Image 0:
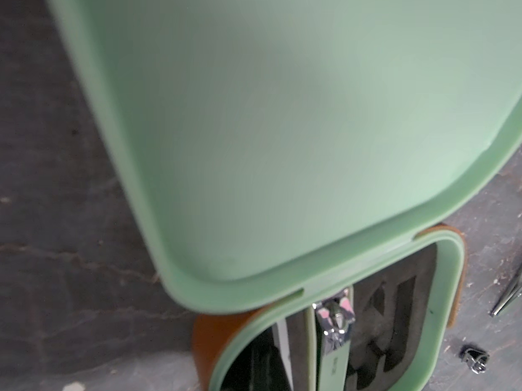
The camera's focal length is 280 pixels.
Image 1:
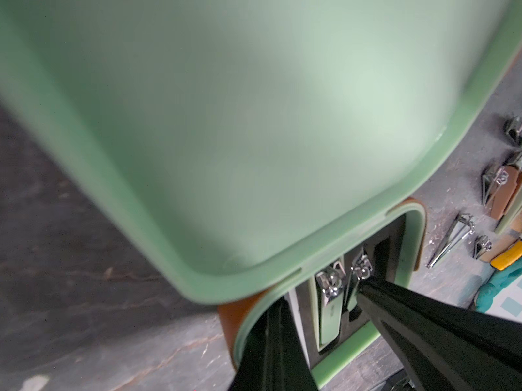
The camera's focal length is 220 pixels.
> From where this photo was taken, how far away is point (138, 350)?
about 8.5 cm
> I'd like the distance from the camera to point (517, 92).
about 13.8 cm
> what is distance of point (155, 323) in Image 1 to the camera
about 8.3 cm
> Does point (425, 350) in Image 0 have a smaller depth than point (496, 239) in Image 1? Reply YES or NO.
YES
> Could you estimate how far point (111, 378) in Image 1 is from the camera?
about 8.5 cm
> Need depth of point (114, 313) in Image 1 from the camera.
about 7.4 cm
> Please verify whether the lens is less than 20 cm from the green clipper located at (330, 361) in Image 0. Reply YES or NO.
YES
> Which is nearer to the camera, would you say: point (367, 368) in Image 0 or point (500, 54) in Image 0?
point (500, 54) in Image 0
